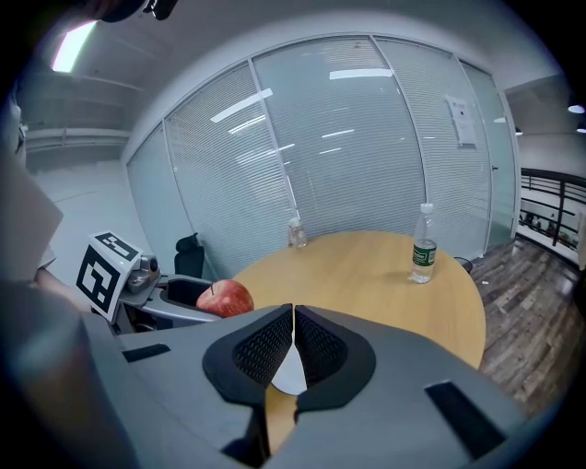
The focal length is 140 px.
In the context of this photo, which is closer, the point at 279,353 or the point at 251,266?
the point at 279,353

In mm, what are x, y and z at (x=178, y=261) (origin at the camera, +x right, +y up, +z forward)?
(-1123, -260, 1130)

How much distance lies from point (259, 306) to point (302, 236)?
0.491m

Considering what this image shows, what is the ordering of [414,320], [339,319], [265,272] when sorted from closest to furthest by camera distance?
[339,319]
[414,320]
[265,272]

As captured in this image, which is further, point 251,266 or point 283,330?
point 251,266

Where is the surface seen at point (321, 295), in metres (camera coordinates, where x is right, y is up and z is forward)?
(0.087, -0.188, 0.406)

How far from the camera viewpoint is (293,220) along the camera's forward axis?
80.7cm

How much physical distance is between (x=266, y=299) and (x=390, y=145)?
119.2 centimetres

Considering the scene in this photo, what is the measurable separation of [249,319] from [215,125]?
137.8cm

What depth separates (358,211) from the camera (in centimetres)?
94.3

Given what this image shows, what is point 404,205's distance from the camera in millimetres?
869

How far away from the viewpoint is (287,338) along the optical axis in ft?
0.290

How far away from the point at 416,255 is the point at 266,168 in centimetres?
98.9

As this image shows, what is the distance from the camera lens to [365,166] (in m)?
0.840

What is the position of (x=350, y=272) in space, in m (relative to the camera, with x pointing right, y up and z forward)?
(0.207, -0.136, 0.470)

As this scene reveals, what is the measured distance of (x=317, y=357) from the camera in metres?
0.068

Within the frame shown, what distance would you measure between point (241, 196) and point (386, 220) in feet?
3.691

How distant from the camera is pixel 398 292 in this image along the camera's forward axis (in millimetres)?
311

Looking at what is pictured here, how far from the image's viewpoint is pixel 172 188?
43.80 inches

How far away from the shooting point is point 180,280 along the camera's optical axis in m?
0.174

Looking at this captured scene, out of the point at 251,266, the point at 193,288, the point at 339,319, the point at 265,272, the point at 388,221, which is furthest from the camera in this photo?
the point at 388,221

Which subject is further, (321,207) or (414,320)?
(321,207)

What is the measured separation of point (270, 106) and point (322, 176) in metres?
0.654
